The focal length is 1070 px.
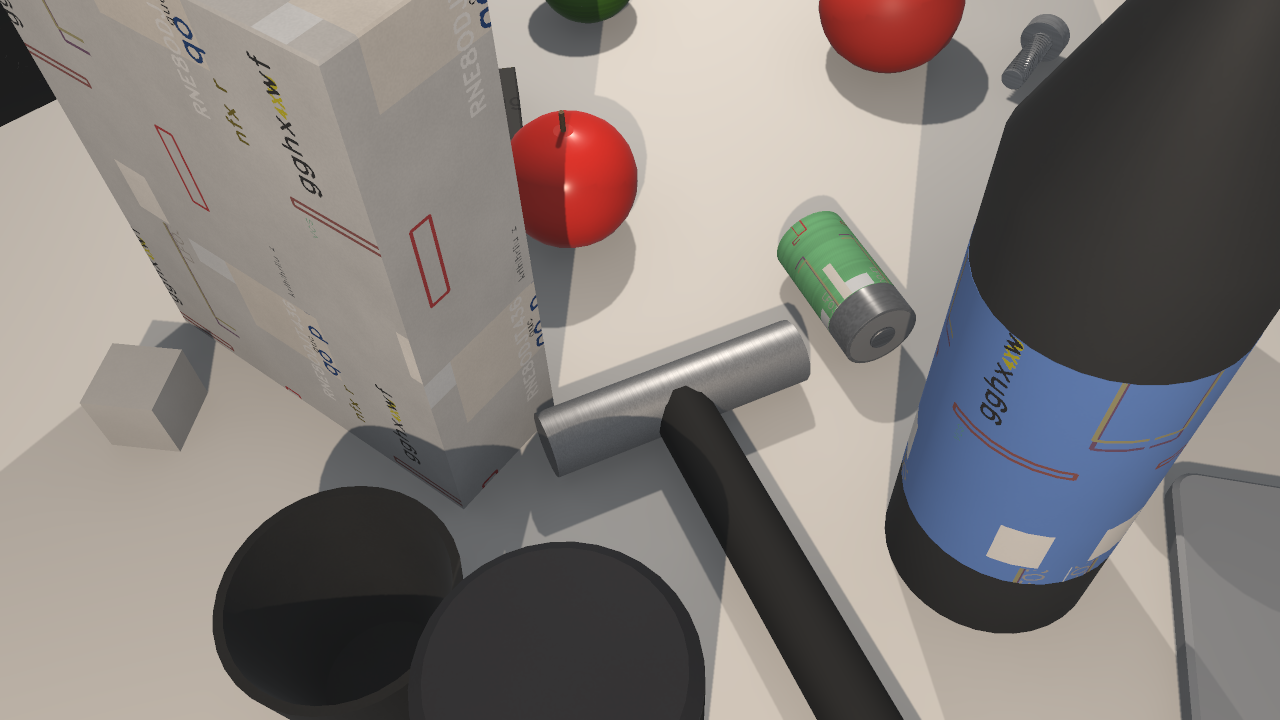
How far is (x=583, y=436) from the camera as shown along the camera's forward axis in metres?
0.408

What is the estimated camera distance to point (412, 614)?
1.250ft

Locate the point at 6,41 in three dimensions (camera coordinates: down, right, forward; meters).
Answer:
(-0.483, -0.961, 1.624)

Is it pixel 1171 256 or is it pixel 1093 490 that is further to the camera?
pixel 1093 490

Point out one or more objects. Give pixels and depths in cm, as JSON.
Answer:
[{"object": "block", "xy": [145, 397], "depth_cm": 41.8}, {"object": "battery", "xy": [845, 287], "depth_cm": 43.9}]

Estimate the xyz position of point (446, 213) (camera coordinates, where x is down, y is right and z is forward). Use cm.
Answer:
(-4.3, -5.7, 31.8)

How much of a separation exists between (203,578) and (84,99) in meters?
0.177

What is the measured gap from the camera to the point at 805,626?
1.172ft

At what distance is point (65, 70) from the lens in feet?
1.167

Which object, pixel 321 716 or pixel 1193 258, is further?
pixel 321 716

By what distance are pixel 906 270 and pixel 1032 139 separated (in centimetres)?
24.0

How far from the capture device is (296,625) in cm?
35.3

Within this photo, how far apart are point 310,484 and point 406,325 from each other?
0.427 feet

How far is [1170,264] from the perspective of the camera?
0.757ft

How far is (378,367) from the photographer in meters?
0.366

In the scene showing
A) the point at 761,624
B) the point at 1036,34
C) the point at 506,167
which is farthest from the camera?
the point at 1036,34

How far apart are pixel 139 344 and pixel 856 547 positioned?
1.050 ft

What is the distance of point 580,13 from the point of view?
0.580m
